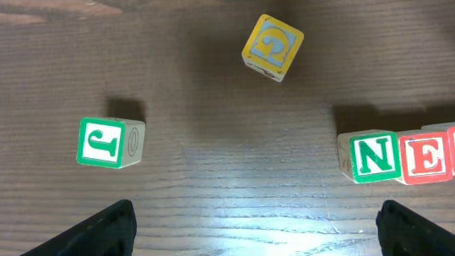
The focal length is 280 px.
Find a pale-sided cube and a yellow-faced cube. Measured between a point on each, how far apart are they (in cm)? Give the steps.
Pale-sided cube: pixel (111, 139), depth ~ 17.4 cm
Yellow-faced cube: pixel (273, 43), depth ~ 16.9 cm
Offset across the image ~ 11.9 cm
Depth offset = 17.4 - 16.9 = 0.5 cm
Distance = sqrt(offset across the image**2 + depth offset**2) = sqrt(11.9**2 + 0.5**2) = 11.9 cm
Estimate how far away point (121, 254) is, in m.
0.086
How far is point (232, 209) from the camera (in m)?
0.201
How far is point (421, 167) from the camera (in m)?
0.166
